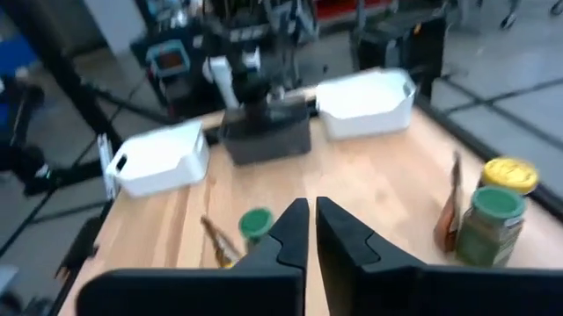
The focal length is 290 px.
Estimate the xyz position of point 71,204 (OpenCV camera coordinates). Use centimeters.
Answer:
(-159.7, 34.8, 214.0)

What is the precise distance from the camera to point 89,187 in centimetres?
228.9

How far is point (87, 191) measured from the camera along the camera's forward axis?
224.3 centimetres

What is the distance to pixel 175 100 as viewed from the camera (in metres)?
2.780

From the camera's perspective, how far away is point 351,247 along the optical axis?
2.68 inches

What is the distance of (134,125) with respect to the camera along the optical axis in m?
2.904

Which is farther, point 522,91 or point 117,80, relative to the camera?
point 117,80

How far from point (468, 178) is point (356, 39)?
2201mm

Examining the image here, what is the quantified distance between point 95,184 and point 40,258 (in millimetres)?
696

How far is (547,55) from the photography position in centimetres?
242.8

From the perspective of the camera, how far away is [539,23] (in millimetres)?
2981

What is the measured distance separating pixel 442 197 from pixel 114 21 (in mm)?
4786

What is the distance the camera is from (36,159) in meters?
0.718

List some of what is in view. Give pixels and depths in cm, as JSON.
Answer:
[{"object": "green-lid jar", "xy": [491, 223], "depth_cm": 28.8}]

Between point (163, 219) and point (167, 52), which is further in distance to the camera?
point (167, 52)

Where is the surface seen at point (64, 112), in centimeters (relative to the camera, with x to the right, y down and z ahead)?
(-284.9, -60.4, 369.3)

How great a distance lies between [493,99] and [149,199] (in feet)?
7.933

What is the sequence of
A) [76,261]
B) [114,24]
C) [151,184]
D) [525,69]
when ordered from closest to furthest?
[76,261], [151,184], [525,69], [114,24]
